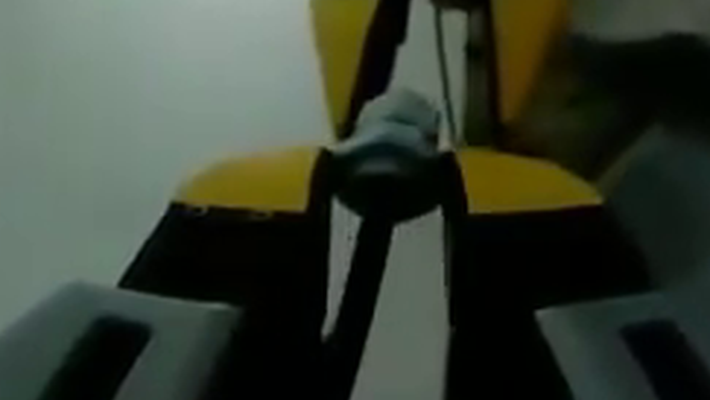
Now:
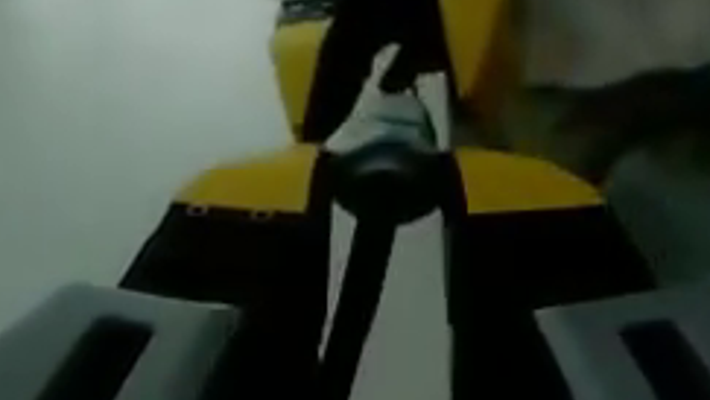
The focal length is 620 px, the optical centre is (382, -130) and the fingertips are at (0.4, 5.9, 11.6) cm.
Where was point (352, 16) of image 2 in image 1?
out of view
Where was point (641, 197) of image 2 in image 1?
[657, 177]
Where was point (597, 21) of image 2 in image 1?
out of view
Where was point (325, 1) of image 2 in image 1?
out of view
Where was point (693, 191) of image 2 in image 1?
out of view
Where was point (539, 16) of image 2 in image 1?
out of view
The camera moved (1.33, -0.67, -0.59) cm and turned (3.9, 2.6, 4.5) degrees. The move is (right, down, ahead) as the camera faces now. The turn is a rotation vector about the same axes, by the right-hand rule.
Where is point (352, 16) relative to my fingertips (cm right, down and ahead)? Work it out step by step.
Same point in image 1: out of view, so can't triangulate
Depth ~ 19.3 cm
Right of the camera = (x - centre x) * depth / focal length = (352 - 382) * 19.3 / 620 = -0.9 cm
Down from the camera = (y - centre y) * depth / focal length = (16 - (-130)) * 19.3 / 620 = 4.5 cm
Offset = (right, down, depth) - fingertips = (-0.9, 4.5, 19.3) - (0.4, 5.9, 11.6) = (-1.3, -1.4, 7.7) cm
Would closing now pinch that exact spot? no
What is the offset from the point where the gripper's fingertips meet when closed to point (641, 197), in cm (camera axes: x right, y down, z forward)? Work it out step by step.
Same point in image 1: (657, 177)
Lens distortion: too large to triangulate
Depth ~ 30.0 cm
Right of the camera ~ 15.0 cm
Down from the camera ~ 18.9 cm
Offset = (right, down, depth) - fingertips = (15.0, 18.9, 30.0) - (0.4, 5.9, 11.6) = (14.6, 13.0, 18.4) cm
Would closing now pinch that exact spot? no
